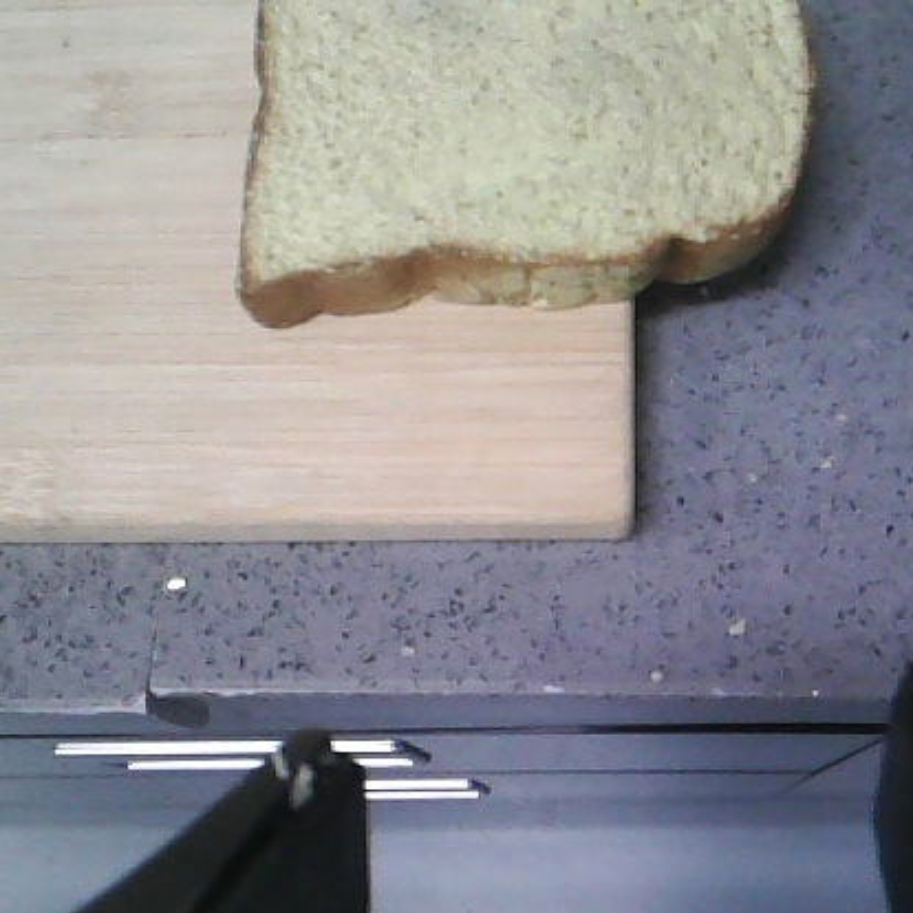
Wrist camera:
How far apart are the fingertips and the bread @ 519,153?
19.1 cm.

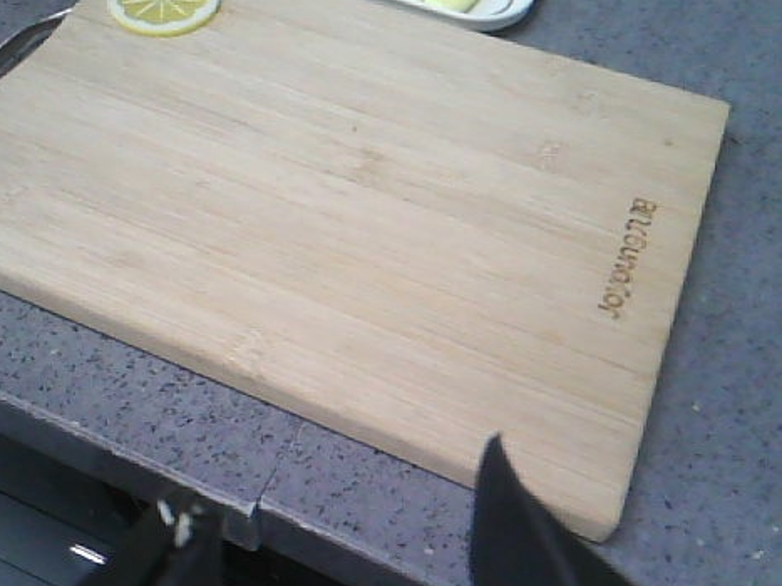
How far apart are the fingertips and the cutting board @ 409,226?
24.4 cm.

